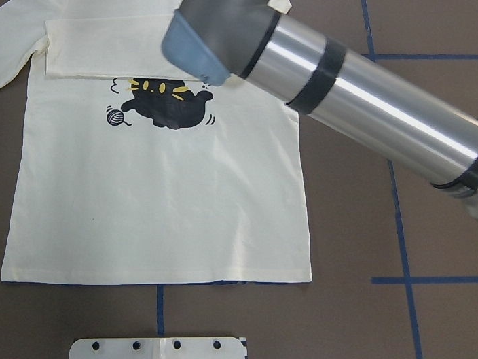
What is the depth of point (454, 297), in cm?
75.8
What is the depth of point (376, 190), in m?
0.815
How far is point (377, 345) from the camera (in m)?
0.729
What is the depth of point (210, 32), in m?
0.435
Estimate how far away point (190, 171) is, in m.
0.821
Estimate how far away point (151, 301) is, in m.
0.744
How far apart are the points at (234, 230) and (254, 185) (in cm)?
8.4
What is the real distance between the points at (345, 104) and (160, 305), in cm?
47.0
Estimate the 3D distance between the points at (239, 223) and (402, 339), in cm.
30.0
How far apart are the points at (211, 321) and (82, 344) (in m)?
0.198
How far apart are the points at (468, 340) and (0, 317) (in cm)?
72.5
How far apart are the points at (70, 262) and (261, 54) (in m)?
0.505
